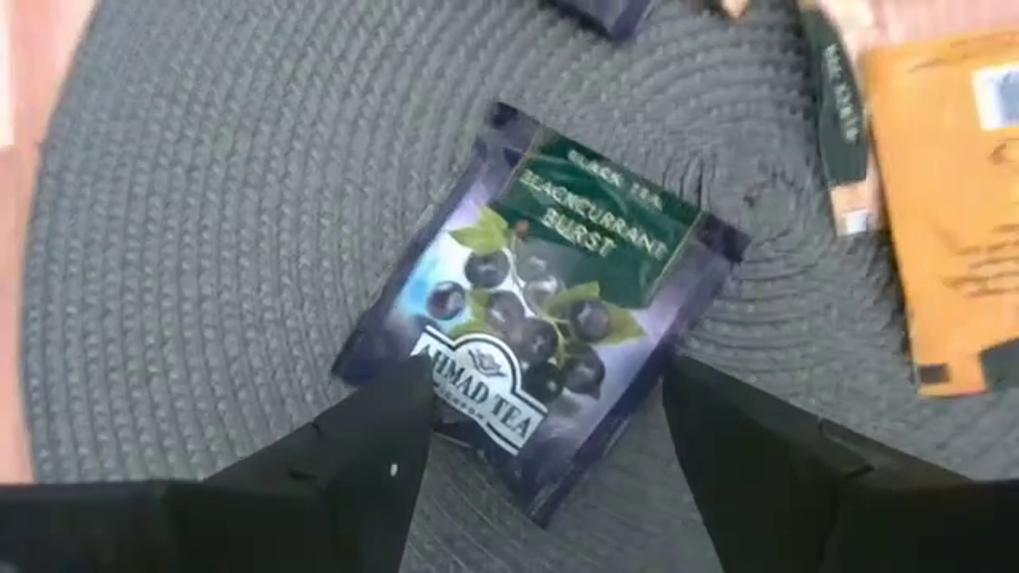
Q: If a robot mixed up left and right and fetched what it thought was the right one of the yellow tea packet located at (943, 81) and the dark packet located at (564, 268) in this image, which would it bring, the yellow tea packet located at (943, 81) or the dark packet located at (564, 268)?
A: The dark packet.
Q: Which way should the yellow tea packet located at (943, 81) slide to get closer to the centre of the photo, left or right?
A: Left.
